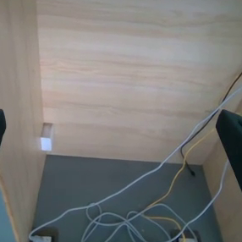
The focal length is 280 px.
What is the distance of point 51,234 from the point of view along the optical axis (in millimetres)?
1024

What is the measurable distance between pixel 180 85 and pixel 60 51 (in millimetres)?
431

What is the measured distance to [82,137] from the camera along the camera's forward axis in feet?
3.91

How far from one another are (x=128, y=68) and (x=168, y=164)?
0.54 meters

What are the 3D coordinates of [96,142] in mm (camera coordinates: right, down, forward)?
(-103, 96, 1219)

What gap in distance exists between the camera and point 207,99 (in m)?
1.08

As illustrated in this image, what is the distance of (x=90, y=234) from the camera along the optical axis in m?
1.05

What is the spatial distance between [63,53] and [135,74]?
25.3 centimetres

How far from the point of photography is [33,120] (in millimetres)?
895

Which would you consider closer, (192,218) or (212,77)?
(212,77)

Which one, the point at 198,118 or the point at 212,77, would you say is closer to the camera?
the point at 212,77

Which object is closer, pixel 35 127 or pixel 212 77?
pixel 35 127

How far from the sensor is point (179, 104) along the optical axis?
109.4cm

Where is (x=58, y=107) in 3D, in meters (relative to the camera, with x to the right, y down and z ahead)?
(-0.234, -0.047, 1.069)

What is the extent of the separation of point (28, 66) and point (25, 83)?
0.05 metres

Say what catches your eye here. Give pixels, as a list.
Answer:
- cables (135, 221)

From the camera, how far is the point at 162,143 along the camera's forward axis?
123.9 cm

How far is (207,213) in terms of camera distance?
118.7 cm
